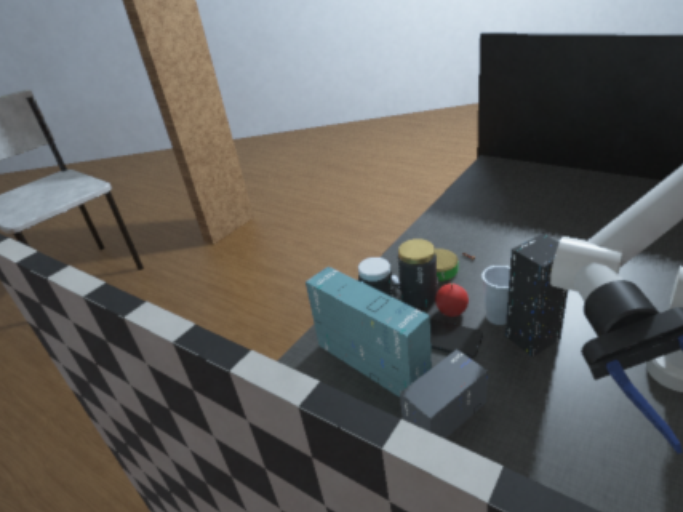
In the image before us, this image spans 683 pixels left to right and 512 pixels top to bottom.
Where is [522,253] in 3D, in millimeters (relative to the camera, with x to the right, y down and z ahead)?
(295, -3, 768)

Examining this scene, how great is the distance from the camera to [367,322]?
2.538 ft

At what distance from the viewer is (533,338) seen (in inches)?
32.32

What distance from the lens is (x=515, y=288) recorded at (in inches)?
31.98

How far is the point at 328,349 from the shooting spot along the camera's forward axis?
0.92 meters

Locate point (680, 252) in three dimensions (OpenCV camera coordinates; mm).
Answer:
(751, -8, 1023)

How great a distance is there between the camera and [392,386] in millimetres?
815

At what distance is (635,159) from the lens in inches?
50.98

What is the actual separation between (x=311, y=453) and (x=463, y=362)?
1.667 feet

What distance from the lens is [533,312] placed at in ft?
2.61

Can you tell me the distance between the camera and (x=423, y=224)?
4.128 feet

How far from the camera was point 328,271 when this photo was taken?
0.87 meters

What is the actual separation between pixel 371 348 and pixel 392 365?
46mm

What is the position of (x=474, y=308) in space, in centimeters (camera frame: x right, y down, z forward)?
(27.1, 10.6, 97.0)
